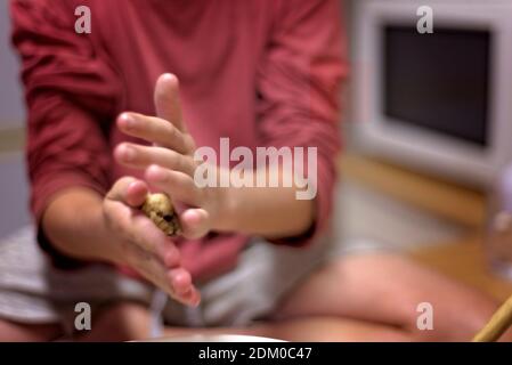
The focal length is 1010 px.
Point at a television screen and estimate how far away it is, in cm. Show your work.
Position in the image: (438, 80)
Endpoints: (384, 29), (488, 136)
Size in the image = √((488 − 384)² + (136 − 29)²) = 149 px
Physical size ≈ 31.0 cm
Distance from the camera = focal length × physical size / size in the image = 1010 × 31.0 / 149 = 210.1 cm
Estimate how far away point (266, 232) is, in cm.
159.9
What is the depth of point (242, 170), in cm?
152.6
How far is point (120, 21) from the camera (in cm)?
148.9
